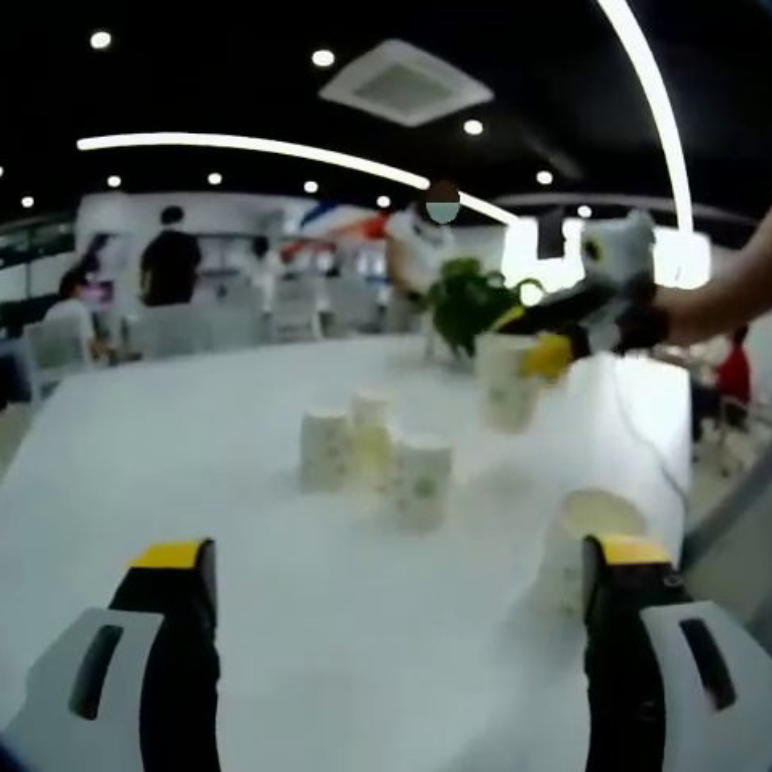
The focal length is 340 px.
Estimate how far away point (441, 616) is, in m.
0.205
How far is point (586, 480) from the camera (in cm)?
38.4
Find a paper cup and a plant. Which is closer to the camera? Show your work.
Paper cup: at (325, 449), depth ≈ 34.3 cm
Plant: at (468, 298), depth ≈ 79.2 cm
Depths: 34.3 < 79.2
Closer: paper cup
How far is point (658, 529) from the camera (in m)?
0.271
